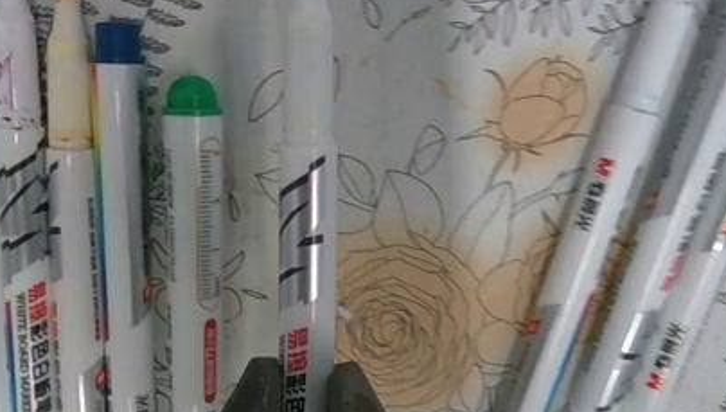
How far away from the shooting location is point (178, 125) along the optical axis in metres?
0.150

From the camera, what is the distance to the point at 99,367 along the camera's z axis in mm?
161

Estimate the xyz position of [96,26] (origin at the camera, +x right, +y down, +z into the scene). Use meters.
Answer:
(-0.051, -0.034, 0.149)

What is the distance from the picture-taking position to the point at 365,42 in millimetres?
160

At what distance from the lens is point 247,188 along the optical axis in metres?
0.164

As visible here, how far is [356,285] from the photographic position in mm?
169

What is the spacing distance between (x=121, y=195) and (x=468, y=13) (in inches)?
3.06

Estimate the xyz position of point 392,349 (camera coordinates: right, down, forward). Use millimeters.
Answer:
(6, 32, 172)

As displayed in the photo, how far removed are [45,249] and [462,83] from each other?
0.092 meters

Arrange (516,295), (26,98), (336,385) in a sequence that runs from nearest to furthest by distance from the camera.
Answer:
(336,385), (26,98), (516,295)

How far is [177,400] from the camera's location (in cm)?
16.2

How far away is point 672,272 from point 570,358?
0.028 meters

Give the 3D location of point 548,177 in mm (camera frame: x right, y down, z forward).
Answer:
(39, -6, 167)

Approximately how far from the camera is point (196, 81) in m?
0.151

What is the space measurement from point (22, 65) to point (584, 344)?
0.131 m

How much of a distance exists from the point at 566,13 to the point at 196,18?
7.4cm

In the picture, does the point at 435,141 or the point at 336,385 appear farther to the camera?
the point at 435,141

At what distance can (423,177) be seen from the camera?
16.6 cm

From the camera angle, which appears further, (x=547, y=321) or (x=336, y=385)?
(x=547, y=321)

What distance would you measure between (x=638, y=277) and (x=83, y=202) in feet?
0.376

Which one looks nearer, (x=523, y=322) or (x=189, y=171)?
(x=189, y=171)

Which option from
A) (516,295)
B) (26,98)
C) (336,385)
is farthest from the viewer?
(516,295)

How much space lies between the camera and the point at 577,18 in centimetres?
16.2
